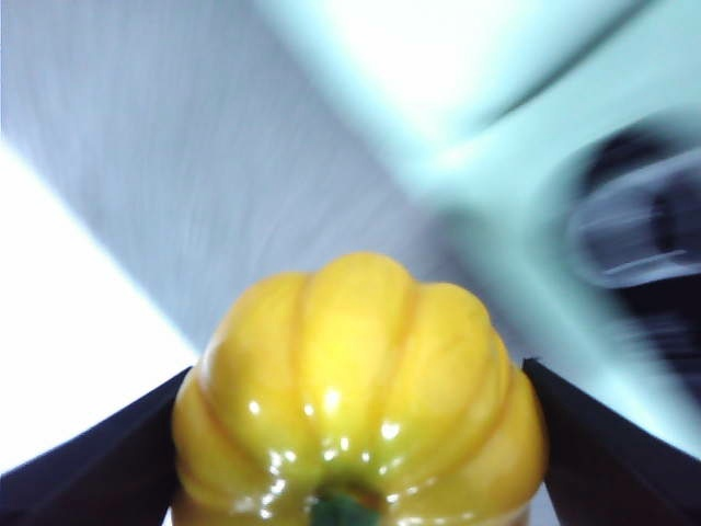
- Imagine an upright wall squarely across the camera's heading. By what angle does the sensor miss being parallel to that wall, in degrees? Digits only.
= 71
